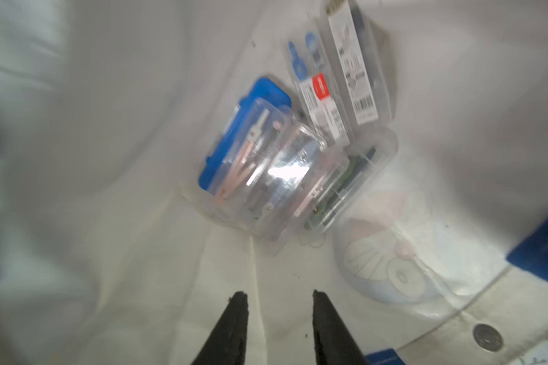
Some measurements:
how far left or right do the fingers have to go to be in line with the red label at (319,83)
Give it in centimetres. right 3.8 cm
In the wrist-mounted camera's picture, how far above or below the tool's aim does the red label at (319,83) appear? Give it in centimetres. up 7.9 cm
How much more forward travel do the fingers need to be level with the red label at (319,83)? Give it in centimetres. about 17.3 cm
